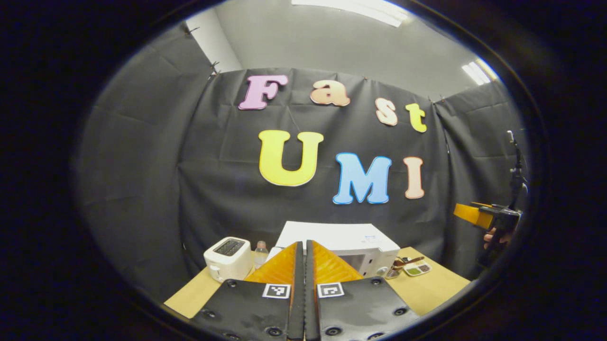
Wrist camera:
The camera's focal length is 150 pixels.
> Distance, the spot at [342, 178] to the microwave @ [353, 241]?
approx 0.427m
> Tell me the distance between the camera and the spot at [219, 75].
Its depth is about 0.831m.
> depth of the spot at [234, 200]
0.757m or so.
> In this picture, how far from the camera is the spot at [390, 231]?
The spot at [390, 231] sits about 0.786m away.
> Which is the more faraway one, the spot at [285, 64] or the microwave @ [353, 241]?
The more distant is the spot at [285, 64].
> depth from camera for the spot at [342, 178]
Roughly 0.821m.
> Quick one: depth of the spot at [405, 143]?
0.869m, roughly.
